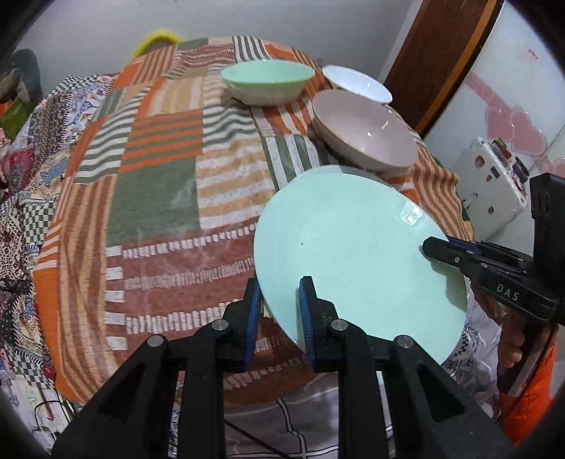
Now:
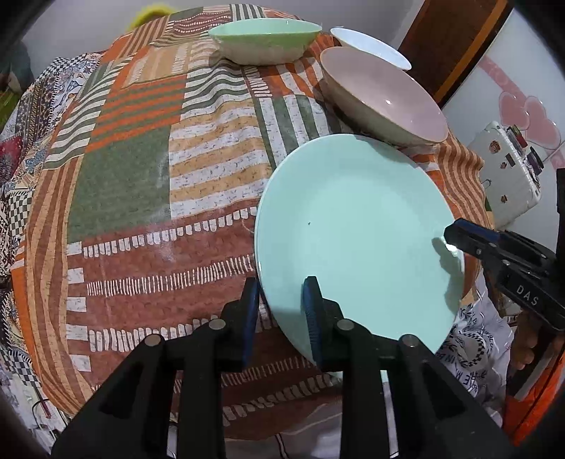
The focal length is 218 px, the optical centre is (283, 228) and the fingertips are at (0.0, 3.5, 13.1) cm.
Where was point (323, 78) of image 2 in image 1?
[314, 119]
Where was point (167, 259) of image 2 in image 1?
[198, 259]
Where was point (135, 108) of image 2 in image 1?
[161, 138]
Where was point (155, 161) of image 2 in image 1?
[185, 185]
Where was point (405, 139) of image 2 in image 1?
[382, 166]
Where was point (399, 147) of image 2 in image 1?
[377, 172]
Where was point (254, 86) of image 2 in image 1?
[260, 126]
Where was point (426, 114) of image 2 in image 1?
[401, 144]
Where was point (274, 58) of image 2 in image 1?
[276, 101]
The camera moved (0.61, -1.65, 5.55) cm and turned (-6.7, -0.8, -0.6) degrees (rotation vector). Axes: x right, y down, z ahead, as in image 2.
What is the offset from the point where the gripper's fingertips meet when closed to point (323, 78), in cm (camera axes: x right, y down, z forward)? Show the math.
Same point in image 1: (314, 119)
Lens distortion: too large to triangulate
Estimated depth ≈ 21.4 cm
Right of the camera ≈ 4.8 cm
Down from the camera ≈ -18.0 cm
From the fingertips = (right, down, depth) - fingertips = (4.8, -18.0, 21.4) - (0.0, 3.5, 13.1) = (4.8, -21.5, 8.3) cm
Would closing now pinch that exact spot? no
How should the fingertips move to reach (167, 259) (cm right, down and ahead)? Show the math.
Same point in image 1: (198, 259)
Lens distortion: too large to triangulate
Estimated depth ≈ 13.7 cm
Right of the camera ≈ -8.2 cm
Down from the camera ≈ 2.2 cm
From the fingertips = (right, down, depth) - fingertips = (-8.2, 2.2, 13.7) - (0.0, 3.5, 13.1) = (-8.2, -1.3, 0.6) cm
Would closing now pinch that exact spot? no
